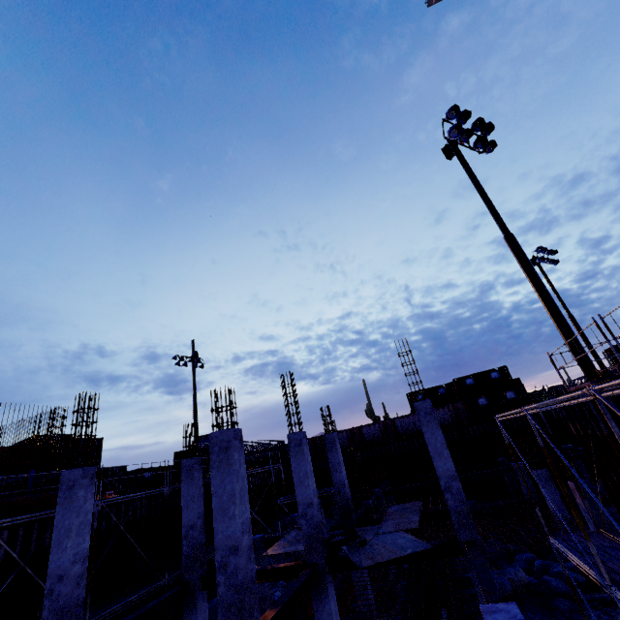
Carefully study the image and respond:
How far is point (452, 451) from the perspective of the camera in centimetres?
3102

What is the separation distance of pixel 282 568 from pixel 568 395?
422 inches

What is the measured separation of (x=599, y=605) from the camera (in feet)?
38.1

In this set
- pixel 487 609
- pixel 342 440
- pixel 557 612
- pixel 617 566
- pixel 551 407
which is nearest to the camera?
pixel 487 609

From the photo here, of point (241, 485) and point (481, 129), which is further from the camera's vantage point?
point (481, 129)

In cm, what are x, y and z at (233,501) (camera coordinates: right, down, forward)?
(-173, 435, 705)

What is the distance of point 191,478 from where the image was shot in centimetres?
1290

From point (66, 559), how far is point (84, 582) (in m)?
0.87

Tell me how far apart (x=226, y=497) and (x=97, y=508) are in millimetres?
10022

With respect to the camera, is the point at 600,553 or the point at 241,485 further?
the point at 600,553

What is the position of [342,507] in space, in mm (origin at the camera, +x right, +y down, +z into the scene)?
(1582, 9609, 15109)

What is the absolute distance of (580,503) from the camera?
1257 cm

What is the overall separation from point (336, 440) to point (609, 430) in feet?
36.8

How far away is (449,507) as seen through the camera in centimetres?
973

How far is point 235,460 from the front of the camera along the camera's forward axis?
24.8 feet

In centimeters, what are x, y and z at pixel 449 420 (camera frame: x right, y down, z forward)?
(1533, 1223, 3419)

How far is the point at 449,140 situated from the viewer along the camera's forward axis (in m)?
14.1

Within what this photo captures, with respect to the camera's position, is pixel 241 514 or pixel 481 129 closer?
pixel 241 514

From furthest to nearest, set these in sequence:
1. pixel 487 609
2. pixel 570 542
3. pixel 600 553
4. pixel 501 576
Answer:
pixel 501 576 > pixel 570 542 > pixel 600 553 > pixel 487 609

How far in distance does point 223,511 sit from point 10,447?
16.8 meters

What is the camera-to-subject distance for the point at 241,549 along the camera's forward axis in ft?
22.1

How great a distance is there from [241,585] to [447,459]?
7074mm

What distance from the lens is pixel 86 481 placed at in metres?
8.95
